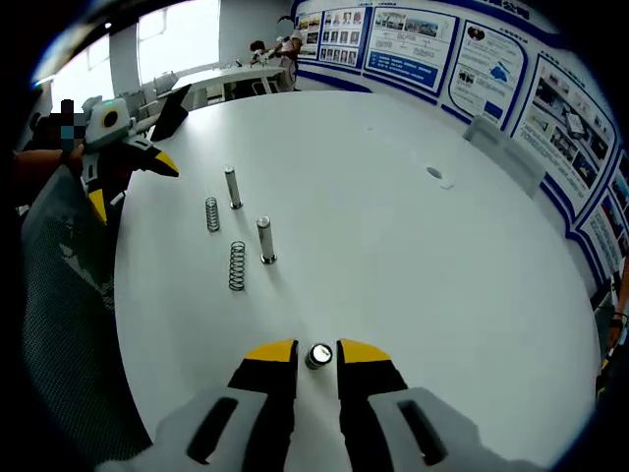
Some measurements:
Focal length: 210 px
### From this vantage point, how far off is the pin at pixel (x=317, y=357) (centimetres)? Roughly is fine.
11cm.

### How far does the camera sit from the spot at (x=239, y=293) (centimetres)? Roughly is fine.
19cm.

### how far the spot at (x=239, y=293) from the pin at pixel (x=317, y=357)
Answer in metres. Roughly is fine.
0.11m.

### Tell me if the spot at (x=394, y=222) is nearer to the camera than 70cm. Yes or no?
Yes.

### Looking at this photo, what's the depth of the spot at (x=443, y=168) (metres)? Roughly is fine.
0.42m.

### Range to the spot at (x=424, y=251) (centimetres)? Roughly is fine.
25cm.

